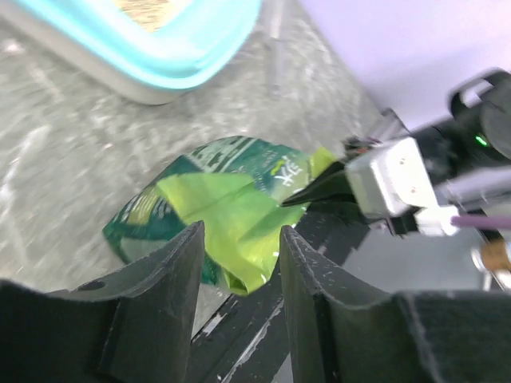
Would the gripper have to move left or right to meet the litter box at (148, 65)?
Left, judging by the image.
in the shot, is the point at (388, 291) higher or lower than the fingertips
In the shot, the point at (388, 291) appears lower than the fingertips.
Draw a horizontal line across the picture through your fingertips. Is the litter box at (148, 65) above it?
Yes.
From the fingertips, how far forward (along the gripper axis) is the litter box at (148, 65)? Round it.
Around 0.25m to go.
